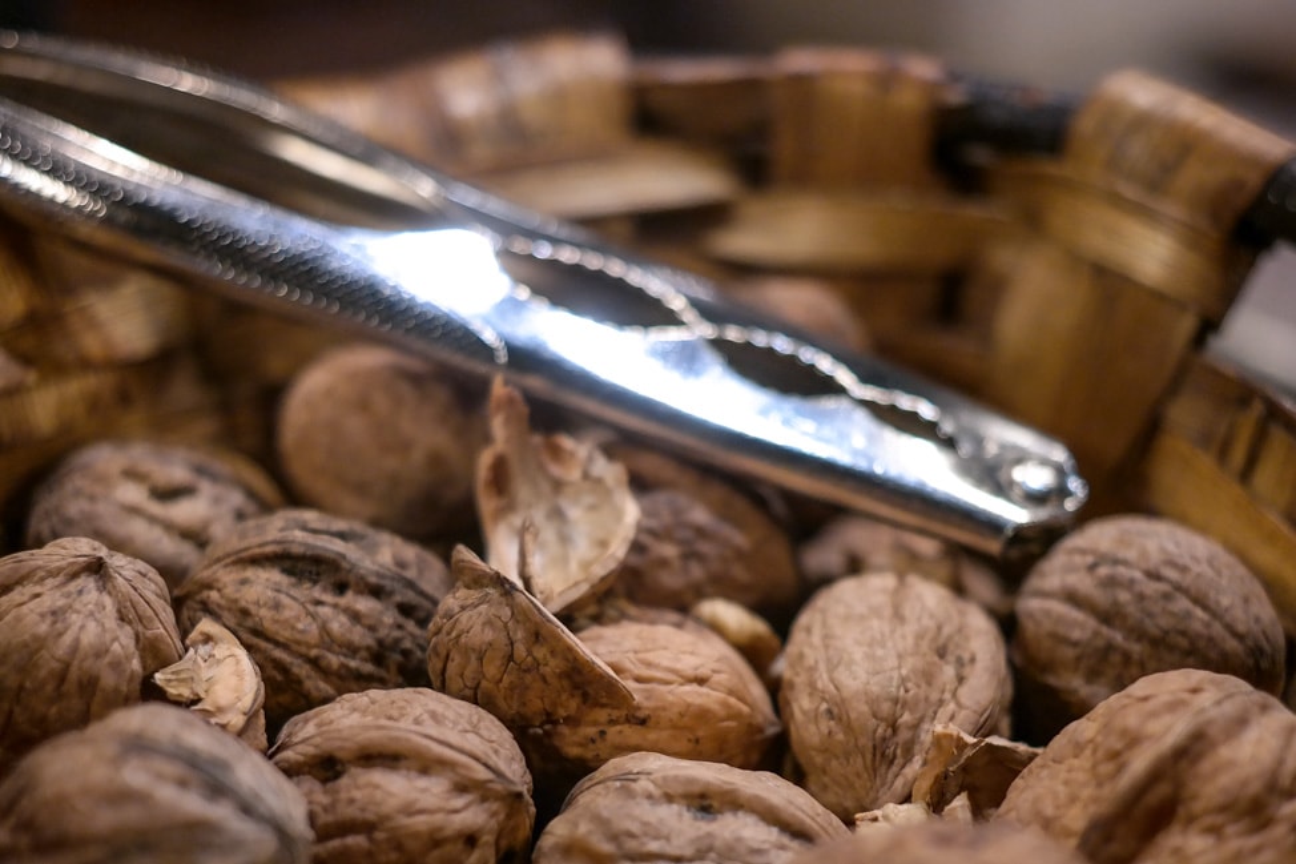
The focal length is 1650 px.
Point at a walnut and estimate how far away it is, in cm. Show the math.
Position in the image: (320, 606)
Endpoints: (184, 585), (426, 622)
Size in pixels = sqrt((426 - 184)^2 + (622 - 585)^2) = 245 px
True size ≈ 3.8 cm
Depth = focal length * true size / size in pixels = 1650 * 3.8 / 245 = 25.6 cm
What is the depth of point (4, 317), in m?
0.293
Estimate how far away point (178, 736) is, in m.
0.210
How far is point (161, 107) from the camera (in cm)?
31.5
